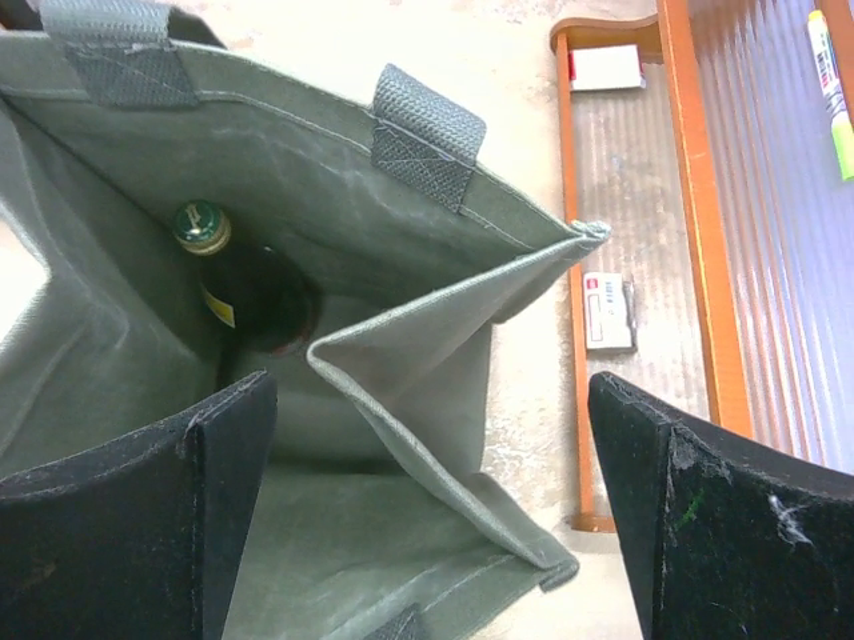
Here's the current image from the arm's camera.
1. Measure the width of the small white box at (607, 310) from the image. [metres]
Somewhere near 0.043 metres.
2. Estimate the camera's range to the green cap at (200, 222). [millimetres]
It's roughly 278 millimetres from the lens.
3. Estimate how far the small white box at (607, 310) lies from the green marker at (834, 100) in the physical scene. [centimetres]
Roughly 21.2 centimetres.
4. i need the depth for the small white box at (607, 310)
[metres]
Roughly 0.452 metres.
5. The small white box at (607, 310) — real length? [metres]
0.070 metres end to end.
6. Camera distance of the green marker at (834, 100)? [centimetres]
Maybe 35.7 centimetres.
